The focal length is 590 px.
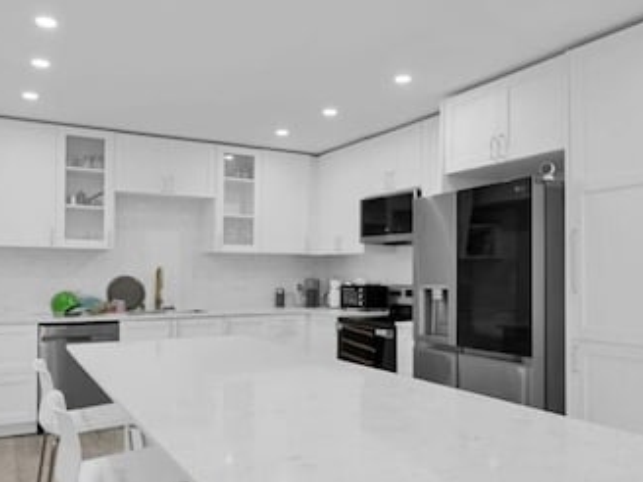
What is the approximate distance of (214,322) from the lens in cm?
495

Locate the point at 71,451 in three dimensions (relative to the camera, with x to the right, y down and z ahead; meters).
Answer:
(-0.67, 0.56, 1.50)

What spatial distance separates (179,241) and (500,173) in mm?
2931

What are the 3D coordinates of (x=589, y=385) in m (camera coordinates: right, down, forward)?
(1.28, 0.70, 2.89)

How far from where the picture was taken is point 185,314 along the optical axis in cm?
482

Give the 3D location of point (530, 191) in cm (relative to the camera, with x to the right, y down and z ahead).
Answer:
(105, -24, 311)

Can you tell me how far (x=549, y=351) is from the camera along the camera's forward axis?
9.95 feet

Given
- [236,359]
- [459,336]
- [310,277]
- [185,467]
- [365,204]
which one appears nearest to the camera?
[185,467]

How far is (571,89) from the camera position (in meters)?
3.10

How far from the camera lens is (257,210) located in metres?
5.45

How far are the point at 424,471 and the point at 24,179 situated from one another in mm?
4236

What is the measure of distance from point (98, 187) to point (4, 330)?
1.36 metres

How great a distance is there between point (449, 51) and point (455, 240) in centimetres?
105

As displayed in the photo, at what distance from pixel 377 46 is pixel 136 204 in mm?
2919

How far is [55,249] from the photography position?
4.81 metres

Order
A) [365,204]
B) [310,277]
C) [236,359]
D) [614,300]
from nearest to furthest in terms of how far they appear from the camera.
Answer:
[236,359], [614,300], [365,204], [310,277]

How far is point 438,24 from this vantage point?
115 inches

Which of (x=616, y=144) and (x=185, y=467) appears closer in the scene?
(x=185, y=467)

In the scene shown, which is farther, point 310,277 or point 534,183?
point 310,277

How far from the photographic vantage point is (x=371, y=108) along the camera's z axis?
4314 millimetres

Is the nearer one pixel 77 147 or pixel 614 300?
pixel 614 300

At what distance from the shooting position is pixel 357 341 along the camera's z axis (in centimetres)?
475

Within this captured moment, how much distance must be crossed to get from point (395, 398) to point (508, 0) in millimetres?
1862
